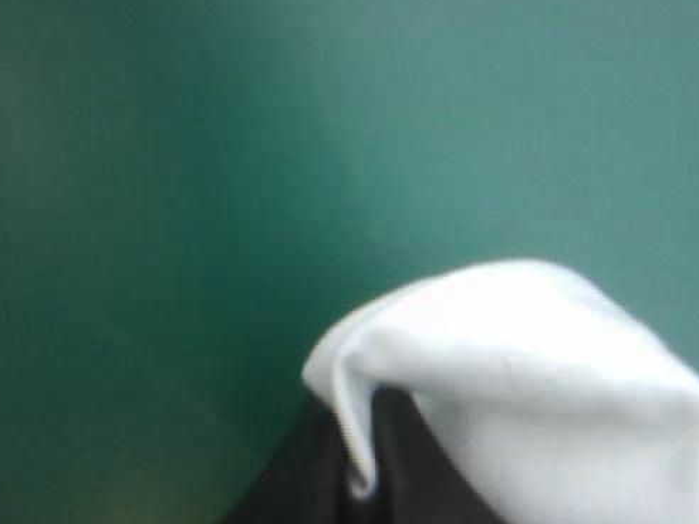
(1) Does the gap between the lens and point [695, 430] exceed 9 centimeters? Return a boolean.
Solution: True
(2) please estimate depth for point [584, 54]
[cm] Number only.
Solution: 15.3
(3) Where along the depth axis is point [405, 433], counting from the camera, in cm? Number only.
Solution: 9.8
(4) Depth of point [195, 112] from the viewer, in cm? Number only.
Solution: 16.1
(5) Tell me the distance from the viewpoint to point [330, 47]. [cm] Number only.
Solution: 15.9
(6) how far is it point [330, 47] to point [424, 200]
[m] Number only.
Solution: 0.041
